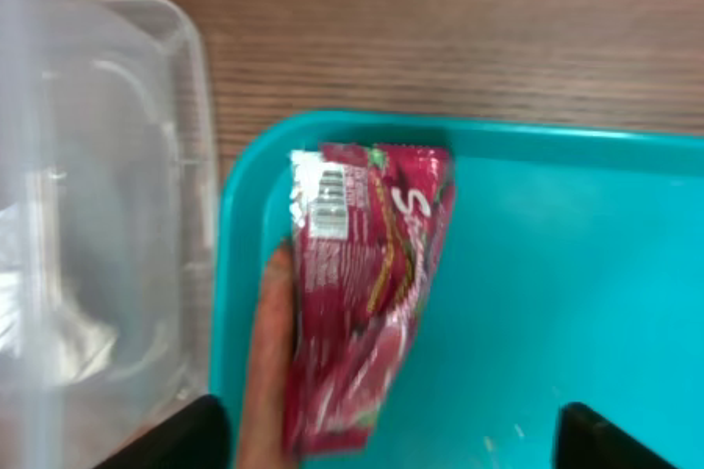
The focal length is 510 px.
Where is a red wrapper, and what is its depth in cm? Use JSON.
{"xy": [373, 193], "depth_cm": 20.2}
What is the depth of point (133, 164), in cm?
22.3
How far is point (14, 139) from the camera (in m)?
0.130
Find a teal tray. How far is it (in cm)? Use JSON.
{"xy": [662, 289], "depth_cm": 21.1}
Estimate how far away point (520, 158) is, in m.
0.213
